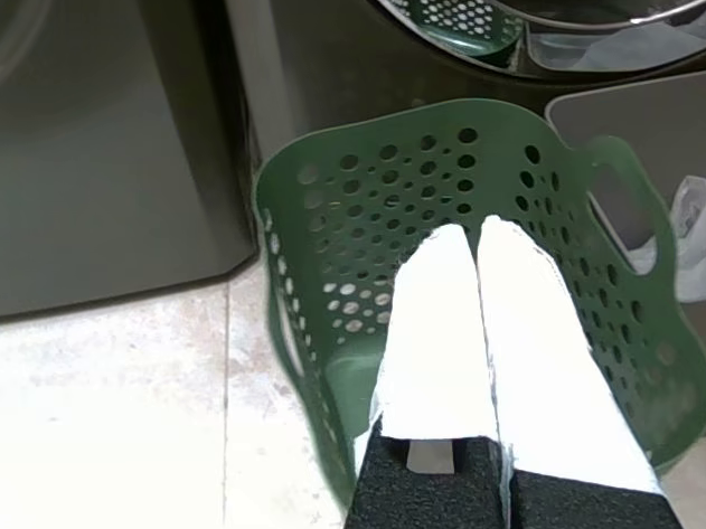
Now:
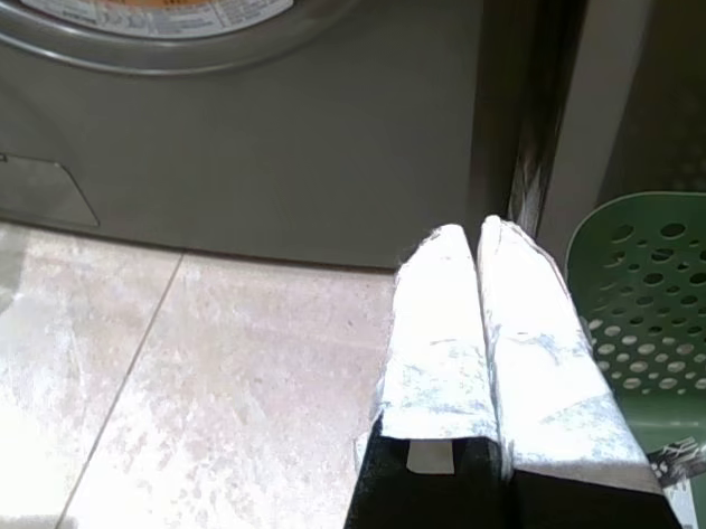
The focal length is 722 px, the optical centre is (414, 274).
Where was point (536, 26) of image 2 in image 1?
[198, 31]
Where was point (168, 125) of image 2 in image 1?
out of view
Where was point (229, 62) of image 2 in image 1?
out of view
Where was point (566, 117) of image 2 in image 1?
[252, 103]
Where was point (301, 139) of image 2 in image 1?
[28, 179]
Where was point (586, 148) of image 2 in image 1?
[276, 124]
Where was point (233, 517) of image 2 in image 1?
out of view
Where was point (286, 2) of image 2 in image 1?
out of view
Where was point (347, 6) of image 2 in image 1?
[26, 45]
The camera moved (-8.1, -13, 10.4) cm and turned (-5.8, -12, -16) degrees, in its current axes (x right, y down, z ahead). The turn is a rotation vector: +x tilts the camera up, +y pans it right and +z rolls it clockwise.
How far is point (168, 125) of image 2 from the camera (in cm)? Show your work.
In image 1: out of view, so can't triangulate
Estimated depth ≈ 68.0 cm
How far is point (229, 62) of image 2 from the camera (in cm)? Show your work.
In image 1: out of view, so can't triangulate
Estimated depth ≈ 61.1 cm
